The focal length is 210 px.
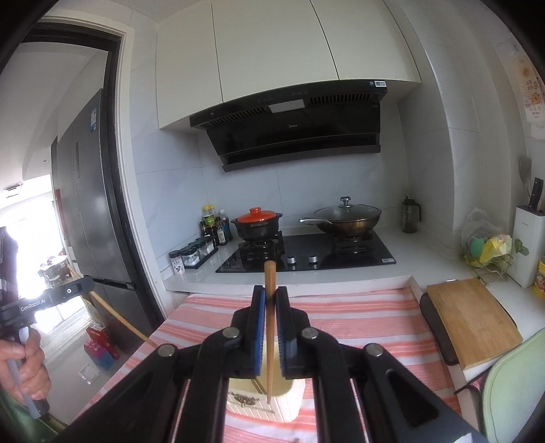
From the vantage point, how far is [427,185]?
765mm

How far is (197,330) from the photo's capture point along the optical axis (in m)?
0.607

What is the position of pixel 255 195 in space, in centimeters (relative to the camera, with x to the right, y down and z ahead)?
(-7.9, -24.5, 126.0)

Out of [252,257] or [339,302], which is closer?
[339,302]

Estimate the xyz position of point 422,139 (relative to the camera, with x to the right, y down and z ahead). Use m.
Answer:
(0.722, -0.449, 0.708)

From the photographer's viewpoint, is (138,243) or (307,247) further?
(307,247)

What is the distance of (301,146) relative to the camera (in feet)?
3.333

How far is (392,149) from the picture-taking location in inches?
38.25

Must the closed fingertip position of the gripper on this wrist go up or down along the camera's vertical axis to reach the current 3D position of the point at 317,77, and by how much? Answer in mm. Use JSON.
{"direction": "up", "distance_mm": 666}

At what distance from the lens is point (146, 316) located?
936mm

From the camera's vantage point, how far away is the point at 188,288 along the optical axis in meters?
0.848

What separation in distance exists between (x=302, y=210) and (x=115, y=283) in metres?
1.189

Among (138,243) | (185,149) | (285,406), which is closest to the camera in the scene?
(285,406)

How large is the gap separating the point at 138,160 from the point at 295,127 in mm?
756

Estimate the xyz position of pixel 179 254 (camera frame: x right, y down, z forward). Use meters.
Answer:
(-0.417, 0.087, 0.911)

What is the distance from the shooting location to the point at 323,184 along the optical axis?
44.95 inches

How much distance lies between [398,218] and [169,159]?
133.3 centimetres

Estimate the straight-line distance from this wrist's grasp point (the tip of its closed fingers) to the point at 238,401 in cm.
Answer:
31.0

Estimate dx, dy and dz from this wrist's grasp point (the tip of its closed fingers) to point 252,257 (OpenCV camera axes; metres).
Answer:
(-0.079, 0.064, 0.844)

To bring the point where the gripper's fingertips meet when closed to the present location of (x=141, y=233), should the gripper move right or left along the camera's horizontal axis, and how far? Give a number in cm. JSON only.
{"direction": "left", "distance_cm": 54.6}

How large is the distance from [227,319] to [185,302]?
0.236 meters

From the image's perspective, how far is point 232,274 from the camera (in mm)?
858

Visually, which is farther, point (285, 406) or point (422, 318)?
point (422, 318)

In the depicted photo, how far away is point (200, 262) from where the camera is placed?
1014mm

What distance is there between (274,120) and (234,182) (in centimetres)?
48.6

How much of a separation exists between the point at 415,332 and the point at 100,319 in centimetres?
210.2

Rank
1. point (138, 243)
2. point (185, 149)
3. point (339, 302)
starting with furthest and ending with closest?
point (185, 149) → point (138, 243) → point (339, 302)
